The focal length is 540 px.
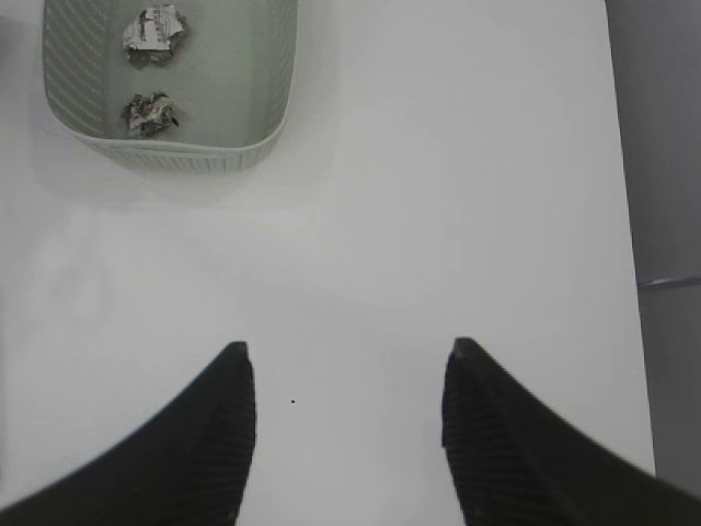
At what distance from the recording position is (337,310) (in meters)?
0.426

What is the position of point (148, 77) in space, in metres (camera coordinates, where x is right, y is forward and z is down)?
(-0.163, 0.431, -0.132)

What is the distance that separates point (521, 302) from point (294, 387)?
0.201 m

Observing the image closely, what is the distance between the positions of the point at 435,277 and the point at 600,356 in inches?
6.19

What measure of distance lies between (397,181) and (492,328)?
0.477 feet

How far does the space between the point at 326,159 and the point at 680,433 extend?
0.503 m

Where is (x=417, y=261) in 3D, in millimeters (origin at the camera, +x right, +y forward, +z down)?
(54, 444, 16)

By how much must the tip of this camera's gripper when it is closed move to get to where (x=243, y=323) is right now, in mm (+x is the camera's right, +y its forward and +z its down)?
(-83, 291, 37)

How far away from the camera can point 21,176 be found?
1.325 ft

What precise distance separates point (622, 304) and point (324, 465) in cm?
28.6

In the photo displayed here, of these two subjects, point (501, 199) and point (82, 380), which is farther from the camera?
point (501, 199)

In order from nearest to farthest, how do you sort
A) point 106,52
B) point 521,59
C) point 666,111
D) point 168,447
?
point 168,447 → point 106,52 → point 521,59 → point 666,111

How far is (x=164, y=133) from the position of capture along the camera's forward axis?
1.395ft

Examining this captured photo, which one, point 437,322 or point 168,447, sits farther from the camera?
point 437,322

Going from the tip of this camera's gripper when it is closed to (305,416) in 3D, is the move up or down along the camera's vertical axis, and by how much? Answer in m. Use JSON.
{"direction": "down", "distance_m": 0.107}

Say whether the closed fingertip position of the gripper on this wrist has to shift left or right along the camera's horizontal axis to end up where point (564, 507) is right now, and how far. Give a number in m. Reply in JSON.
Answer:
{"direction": "right", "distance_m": 0.025}

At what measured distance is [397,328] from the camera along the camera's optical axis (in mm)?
432

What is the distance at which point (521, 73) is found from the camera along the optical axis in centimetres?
48.9

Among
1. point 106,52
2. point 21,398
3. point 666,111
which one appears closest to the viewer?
point 21,398

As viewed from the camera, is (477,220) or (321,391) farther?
(477,220)

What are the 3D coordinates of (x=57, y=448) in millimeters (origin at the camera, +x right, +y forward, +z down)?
(-206, 378, 144)

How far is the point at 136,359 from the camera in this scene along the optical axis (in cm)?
39.6

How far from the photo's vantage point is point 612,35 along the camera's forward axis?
2.022ft

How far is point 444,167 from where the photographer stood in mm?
462

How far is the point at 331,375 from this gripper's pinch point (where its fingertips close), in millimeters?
307

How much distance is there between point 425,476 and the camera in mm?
417

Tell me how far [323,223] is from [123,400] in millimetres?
197
